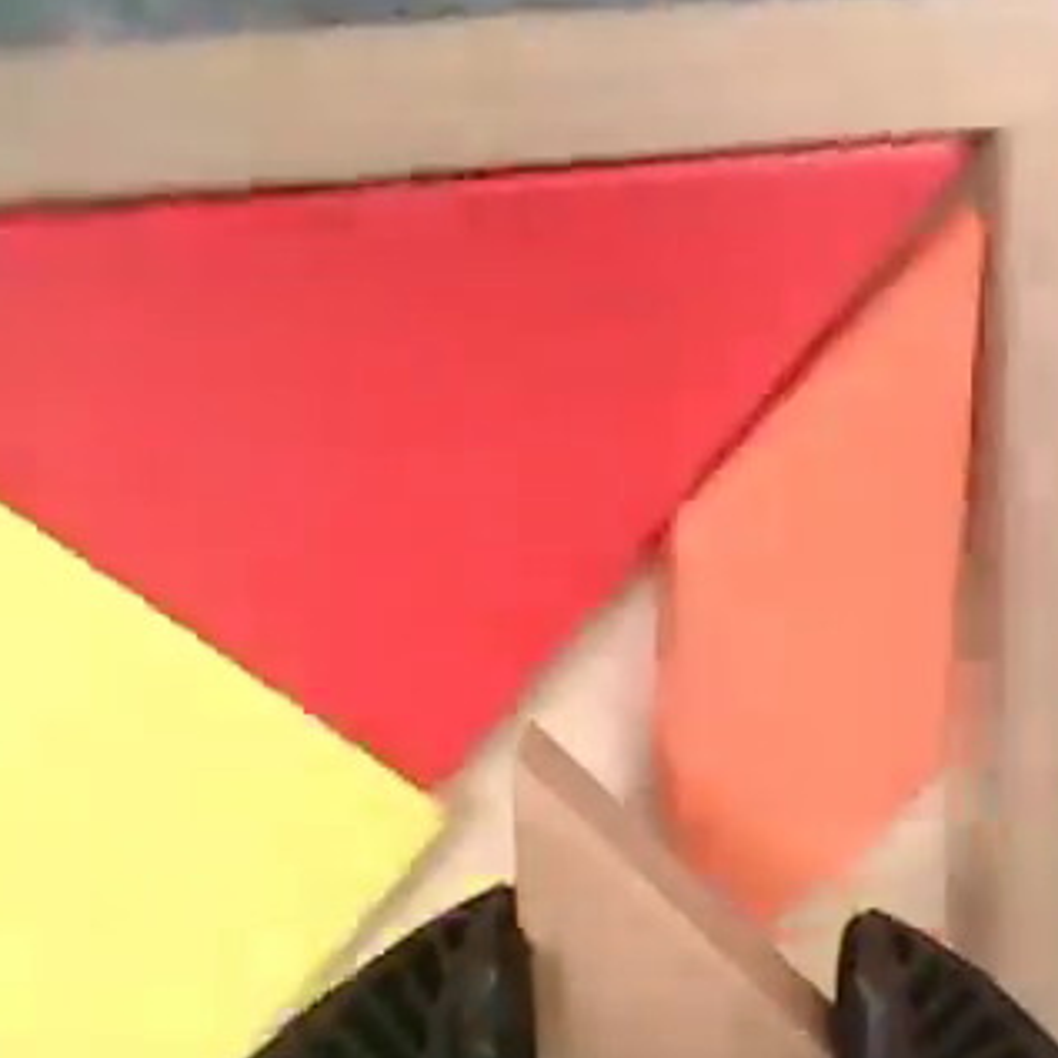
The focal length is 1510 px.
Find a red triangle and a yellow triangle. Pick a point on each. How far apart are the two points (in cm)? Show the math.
Red triangle: pixel (378, 432), depth: about 12.9 cm
Yellow triangle: pixel (101, 849), depth: about 13.5 cm
Gap in the image plane: about 4.4 cm
Depth gap = 13.5 - 12.9 = 0.6 cm
Total distance = sqrt(gap in the image plane^2 + depth gap^2) = sqrt(4.4^2 + 0.6^2) = 4.4 cm
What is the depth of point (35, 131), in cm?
11.5
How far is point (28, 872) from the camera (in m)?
0.13
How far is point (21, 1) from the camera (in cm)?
11.9
